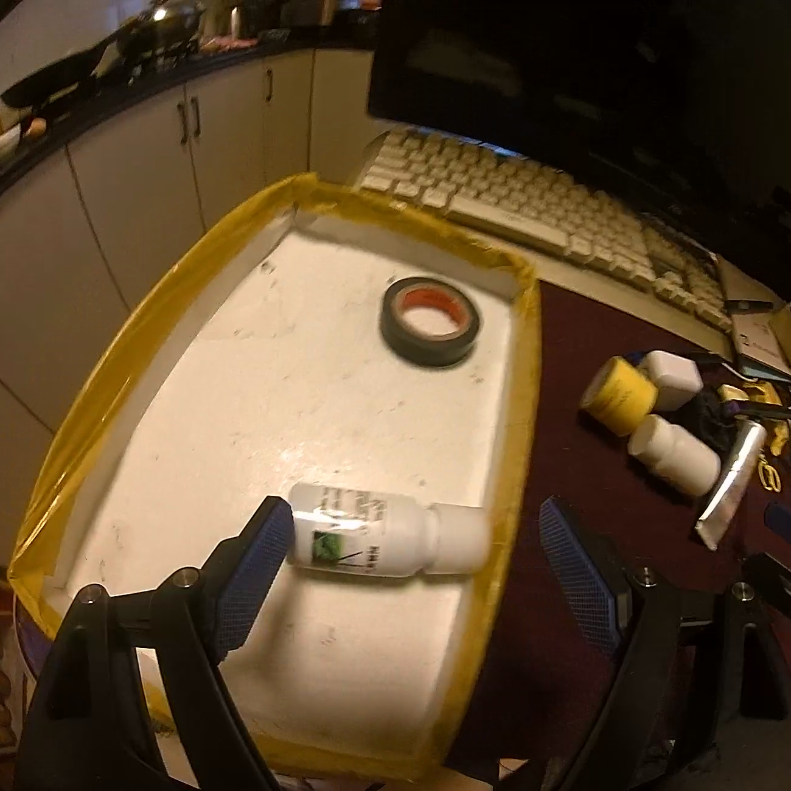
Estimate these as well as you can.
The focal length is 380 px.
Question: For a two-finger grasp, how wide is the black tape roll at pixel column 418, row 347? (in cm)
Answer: 5.6

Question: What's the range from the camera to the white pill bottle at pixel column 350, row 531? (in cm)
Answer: 12.3

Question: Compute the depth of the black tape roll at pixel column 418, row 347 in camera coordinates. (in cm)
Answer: 20.0

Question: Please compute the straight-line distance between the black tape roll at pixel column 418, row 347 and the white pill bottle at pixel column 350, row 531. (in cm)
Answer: 10.9

